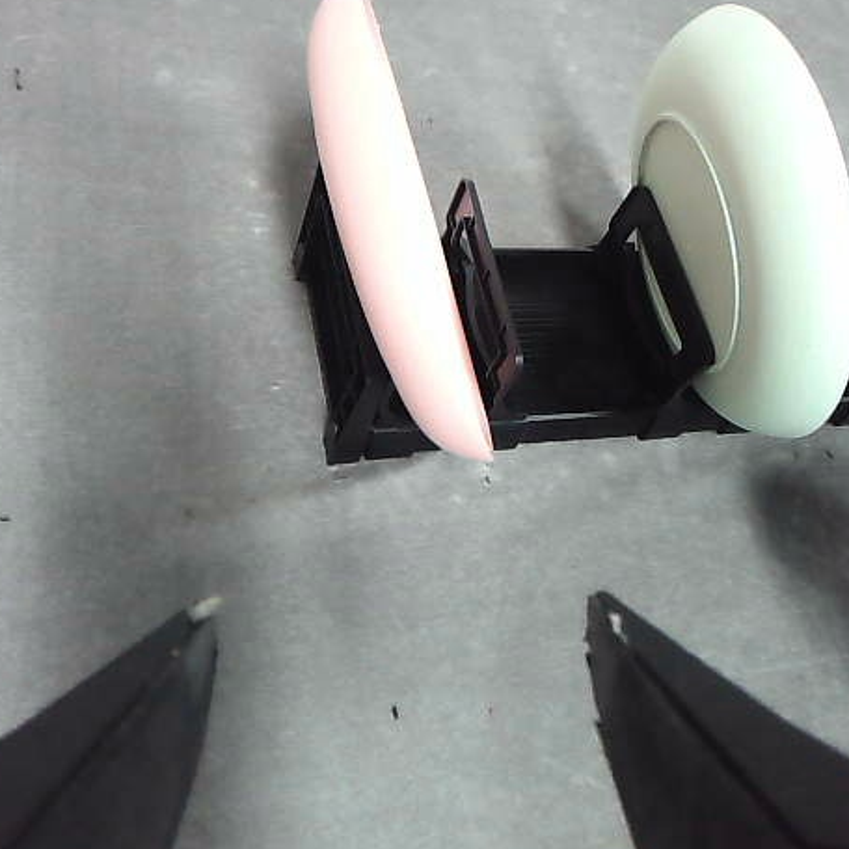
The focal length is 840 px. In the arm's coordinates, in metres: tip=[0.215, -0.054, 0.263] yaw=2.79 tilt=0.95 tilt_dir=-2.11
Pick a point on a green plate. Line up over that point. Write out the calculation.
Green plate: pixel (762, 233)
Spot straight below the gripper: (253, 833)
Error right in the image ≈ 0.161 m
Error up in the image ≈ 0.191 m
Image right, in the arm's axes = (cos(yaw), sin(yaw)) = (cos(2.79), sin(2.79)) = (-0.939, 0.344)
Image up, in the arm's axes = (-sin(yaw), cos(yaw)) = (-0.344, -0.939)
Move = error right * image right + error up * image up = 0.161 * (-0.939, 0.344) + 0.191 * (-0.344, -0.939) = (-0.217, -0.124) m
New position = tip + move = (0.215, -0.054) + (-0.217, -0.124) = (-0.002, -0.178) m
Distance to move = sqrt((-0.217)^2 + (-0.124)^2) = 0.250 m
Lined up before moving (within 0.02 m)? 0.250 >= 0.02, so no
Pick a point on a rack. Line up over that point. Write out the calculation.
Rack: pixel (574, 336)
Spot straight below the gripper: (253, 833)
Error right in the image ≈ 0.151 m
Error up in the image ≈ 0.246 m
Image right, in the arm's axes = (cos(yaw), sin(yaw)) = (cos(2.79), sin(2.79)) = (-0.939, 0.344)
Image up, in the arm's axes = (-sin(yaw), cos(yaw)) = (-0.344, -0.939)
Move = error right * image right + error up * image up = 0.151 * (-0.939, 0.344) + 0.246 * (-0.344, -0.939) = (-0.226, -0.179) m
New position = tip + move = (0.215, -0.054) + (-0.226, -0.179) = (-0.011, -0.233) m
Distance to move = sqrt((-0.226)^2 + (-0.179)^2) = 0.288 m
Lined up before moving (within 0.02 m)? 0.288 >= 0.02, so no
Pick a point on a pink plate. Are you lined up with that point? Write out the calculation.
Pink plate: pixel (391, 215)
Spot straight below the gripper: (253, 833)
Error right in the image ≈ 0.014 m
Error up in the image ≈ 0.160 m
Image right, in the arm's axes = (cos(yaw), sin(yaw)) = (cos(2.79), sin(2.79)) = (-0.939, 0.344)
Image up, in the arm's axes = (-sin(yaw), cos(yaw)) = (-0.344, -0.939)
Move = error right * image right + error up * image up = 0.014 * (-0.939, 0.344) + 0.160 * (-0.344, -0.939) = (-0.068, -0.145) m
New position = tip + move = (0.215, -0.054) + (-0.068, -0.145) = (0.147, -0.199) m
Distance to move = sqrt((-0.068)^2 + (-0.145)^2) = 0.160 m
Lined up (within 0.02 m)? 0.160 >= 0.02, so no
